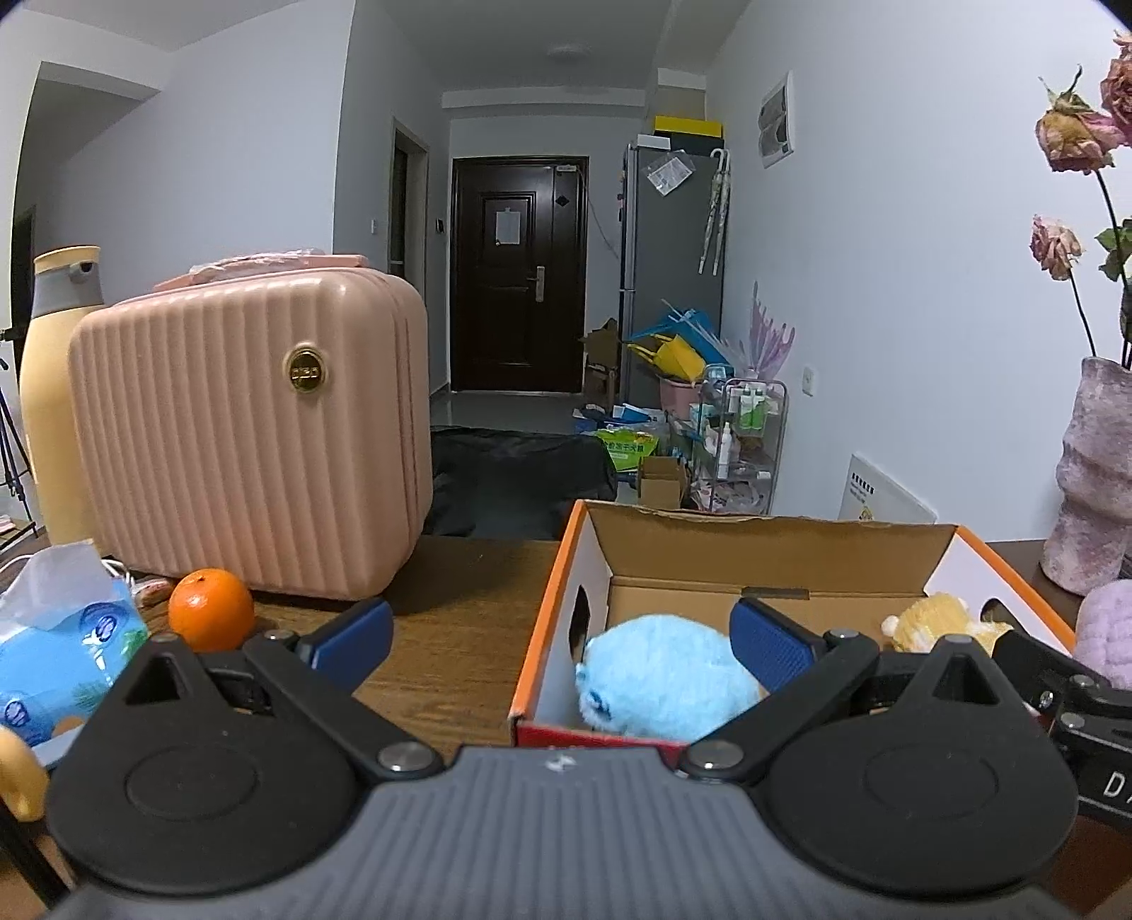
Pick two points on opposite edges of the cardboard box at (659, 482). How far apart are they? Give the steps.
Actual span ≈ 19.2 cm
Edge pixels: (637, 482), (686, 484)
Apparent span = √((686 − 637)² + (484 − 482)²) = 49 px
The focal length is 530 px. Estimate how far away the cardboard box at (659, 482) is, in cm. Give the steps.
Depth = focal length × actual span ÷ apparent span = 530 × 19.2 ÷ 49 = 207.7 cm
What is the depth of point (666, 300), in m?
2.739
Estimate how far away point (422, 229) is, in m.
3.583
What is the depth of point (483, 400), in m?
4.499
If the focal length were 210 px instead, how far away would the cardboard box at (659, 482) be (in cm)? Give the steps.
Depth = focal length × actual span ÷ apparent span = 210 × 19.2 ÷ 49 = 82.3 cm
